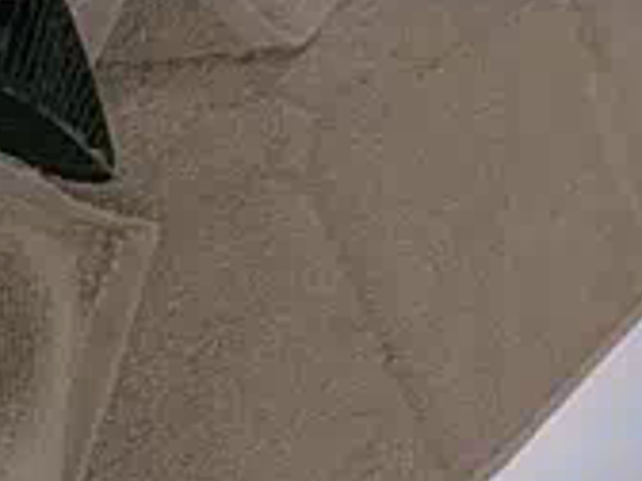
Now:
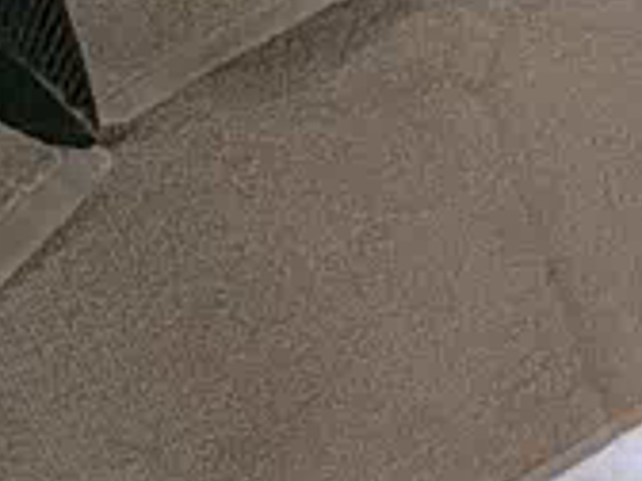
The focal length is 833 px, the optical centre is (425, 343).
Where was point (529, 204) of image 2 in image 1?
[70, 309]
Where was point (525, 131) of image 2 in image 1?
[73, 215]
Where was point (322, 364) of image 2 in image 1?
out of view
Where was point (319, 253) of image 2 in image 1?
out of view
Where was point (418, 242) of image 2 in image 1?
out of view
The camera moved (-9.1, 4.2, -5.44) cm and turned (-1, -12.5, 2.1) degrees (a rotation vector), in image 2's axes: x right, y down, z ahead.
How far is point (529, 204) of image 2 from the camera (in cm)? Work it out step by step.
Same point in image 1: (70, 309)
Lens distortion: small
Without the rotation = (70, 309) rotated by (1, 12.5, -2.1) degrees = (268, 306)
Parallax in x = 268 - 529 = -261 px
Pixels from centre = 268 - 425 = -157 px
Depth = (focal length × move right - pixels from centre × move ahead) / parallax = (833 × (-9.1) - (-157) × (-5.44)) / (-261) = (-7580.3 - 854.08) / (-261) = -8434.38 / (-261) = 32.3 cm
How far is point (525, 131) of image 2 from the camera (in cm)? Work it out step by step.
Same point in image 1: (73, 215)
Lens distortion: small
Without the rotation = (73, 215) rotated by (1, 12.5, -2.1) degrees = (267, 218)
Parallax in x = 267 - 525 = -258 px
Pixels from centre = 267 - 425 = -158 px
Depth = (focal length × move right - pixels from centre × move ahead) / parallax = (833 × (-9.1) - (-158) × (-5.44)) / (-258) = (-7580.3 - 859.52) / (-258) = -8439.82 / (-258) = 32.7 cm
